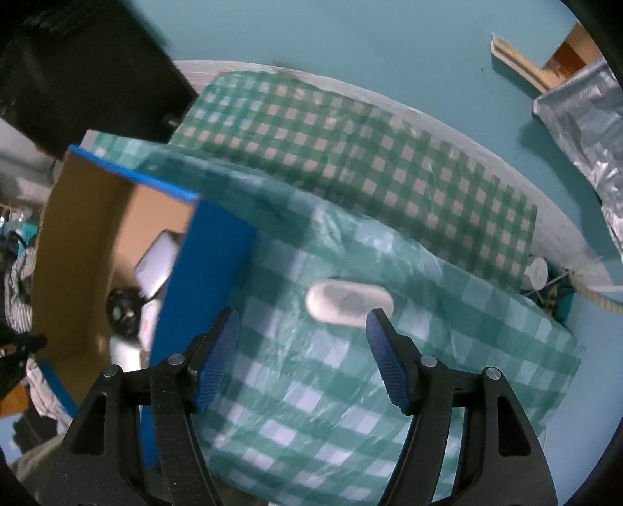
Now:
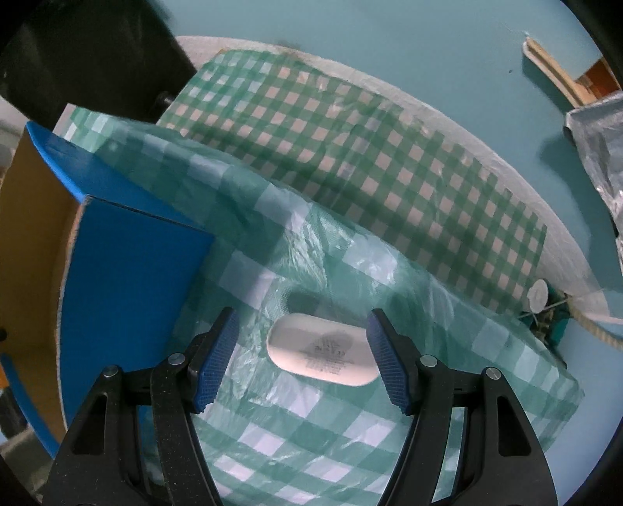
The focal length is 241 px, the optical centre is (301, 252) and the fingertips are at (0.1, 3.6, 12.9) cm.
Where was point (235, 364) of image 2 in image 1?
[279, 329]
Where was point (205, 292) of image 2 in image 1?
[252, 272]
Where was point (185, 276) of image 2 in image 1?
[237, 261]
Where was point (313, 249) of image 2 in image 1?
[333, 232]
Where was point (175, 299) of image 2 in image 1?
[227, 280]
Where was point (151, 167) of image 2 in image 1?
[194, 182]
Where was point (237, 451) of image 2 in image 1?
[281, 412]
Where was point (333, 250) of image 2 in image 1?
[347, 232]
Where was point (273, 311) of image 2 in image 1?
[307, 281]
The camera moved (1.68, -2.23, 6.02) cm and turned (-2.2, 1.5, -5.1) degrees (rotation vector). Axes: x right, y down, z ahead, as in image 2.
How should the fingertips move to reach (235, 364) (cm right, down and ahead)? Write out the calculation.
In image 1: (279, 329)
Lens distortion: too large to triangulate
Depth ~ 16.0 cm
Right of the camera ~ -4.9 cm
Down from the camera ~ 8.4 cm
Offset = (right, down, depth) - fingertips = (-4.9, 8.4, 16.0) - (0.1, 3.6, 12.9) = (-5.0, 4.8, 3.1) cm
Between the fingers? no
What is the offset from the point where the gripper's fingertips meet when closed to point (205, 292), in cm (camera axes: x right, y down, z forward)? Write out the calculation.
In image 1: (252, 272)
Lens distortion: too large to triangulate
Depth ~ 16.5 cm
Right of the camera ~ -7.1 cm
Down from the camera ~ 3.0 cm
Offset = (right, down, depth) - fingertips = (-7.1, 3.0, 16.5) - (0.1, 3.6, 12.9) = (-7.2, -0.6, 3.6) cm
Between the fingers? no
